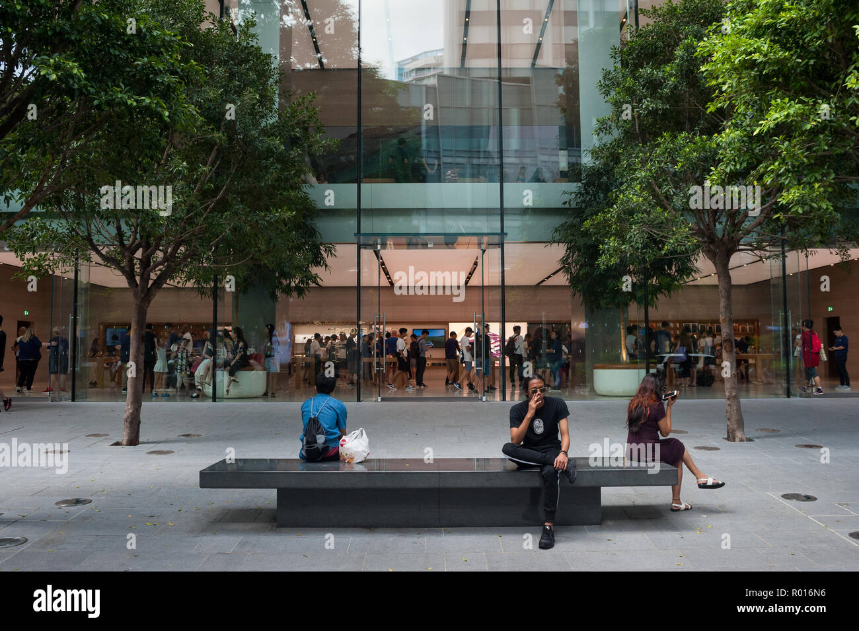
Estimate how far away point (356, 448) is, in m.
5.98
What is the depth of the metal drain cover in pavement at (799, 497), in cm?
671.1
